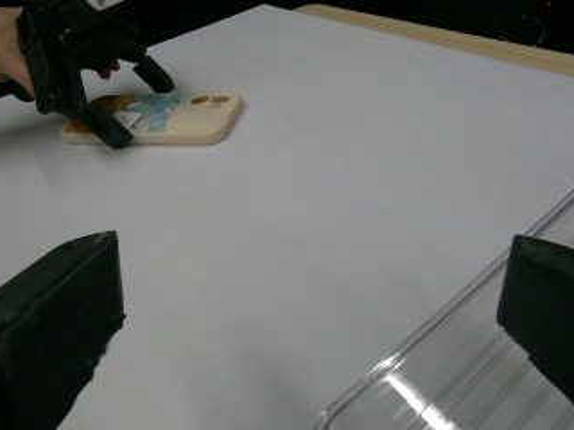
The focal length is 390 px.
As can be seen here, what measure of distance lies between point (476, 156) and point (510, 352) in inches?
5.64

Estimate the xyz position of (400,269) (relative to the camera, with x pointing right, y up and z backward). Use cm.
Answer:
(6.1, -3.0, -21.3)

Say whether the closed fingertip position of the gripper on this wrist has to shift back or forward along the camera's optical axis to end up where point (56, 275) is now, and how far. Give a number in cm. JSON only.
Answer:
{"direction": "back", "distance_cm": 4.9}

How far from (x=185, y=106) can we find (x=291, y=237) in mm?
200

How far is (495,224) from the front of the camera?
0.743 ft

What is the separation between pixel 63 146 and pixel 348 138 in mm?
271

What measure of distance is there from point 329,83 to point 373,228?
19.8cm

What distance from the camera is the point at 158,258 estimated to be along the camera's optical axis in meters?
0.243

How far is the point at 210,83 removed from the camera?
42.0cm

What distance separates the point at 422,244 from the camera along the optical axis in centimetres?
22.3

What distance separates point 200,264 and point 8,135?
319mm

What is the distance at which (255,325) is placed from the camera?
0.200 metres

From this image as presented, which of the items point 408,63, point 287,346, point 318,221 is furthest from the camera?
point 408,63

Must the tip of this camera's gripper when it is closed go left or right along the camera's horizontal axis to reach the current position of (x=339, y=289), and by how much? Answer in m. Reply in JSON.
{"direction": "right", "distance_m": 0.024}

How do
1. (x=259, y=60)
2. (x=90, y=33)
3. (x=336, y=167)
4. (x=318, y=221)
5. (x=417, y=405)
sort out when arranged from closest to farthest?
(x=417, y=405) < (x=318, y=221) < (x=336, y=167) < (x=90, y=33) < (x=259, y=60)

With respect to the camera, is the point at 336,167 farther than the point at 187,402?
Yes

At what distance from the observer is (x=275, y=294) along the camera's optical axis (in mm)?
212

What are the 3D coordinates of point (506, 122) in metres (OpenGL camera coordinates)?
(0.163, 0.069, -0.295)

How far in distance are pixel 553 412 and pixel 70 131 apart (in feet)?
1.332

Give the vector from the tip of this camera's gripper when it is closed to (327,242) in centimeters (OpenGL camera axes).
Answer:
(2.0, -1.0, -12.1)

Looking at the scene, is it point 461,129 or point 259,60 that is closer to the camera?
point 461,129

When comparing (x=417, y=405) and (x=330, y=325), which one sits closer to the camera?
(x=417, y=405)

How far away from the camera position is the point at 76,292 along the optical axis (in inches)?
2.62

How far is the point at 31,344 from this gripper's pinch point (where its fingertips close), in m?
0.072

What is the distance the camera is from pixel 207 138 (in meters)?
0.329

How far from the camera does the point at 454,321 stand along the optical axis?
18.8 centimetres

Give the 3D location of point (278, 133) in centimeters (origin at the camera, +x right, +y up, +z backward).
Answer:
(-0.7, 6.9, -32.8)
